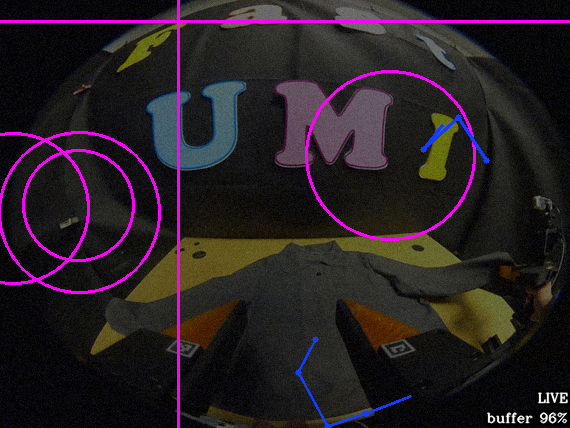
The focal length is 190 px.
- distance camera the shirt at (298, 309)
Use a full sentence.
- Judging by eye, the shirt at (298, 309) is 41.6 centimetres from the camera.
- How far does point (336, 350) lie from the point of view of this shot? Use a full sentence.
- Measured from the camera, point (336, 350) is 27.9 centimetres away.
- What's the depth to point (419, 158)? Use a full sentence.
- From the lens, point (419, 158) is about 54.0 centimetres away.
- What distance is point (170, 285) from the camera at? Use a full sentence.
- From the viewpoint of this photo, point (170, 285) is 48.5 centimetres away.
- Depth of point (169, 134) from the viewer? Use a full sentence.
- The distance between the lens and point (169, 134) is 49.3 centimetres.
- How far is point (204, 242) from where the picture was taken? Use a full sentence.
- The camera depth at point (204, 242) is 75.1 centimetres.
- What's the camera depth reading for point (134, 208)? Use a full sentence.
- Looking through the camera, point (134, 208) is about 63.9 centimetres away.
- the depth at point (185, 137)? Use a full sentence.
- Along the camera's viewing axis, point (185, 137) is 50.8 centimetres out.
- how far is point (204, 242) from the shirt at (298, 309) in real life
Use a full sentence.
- As the crow flies, the shirt at (298, 309) to point (204, 242) is 51.9 centimetres.
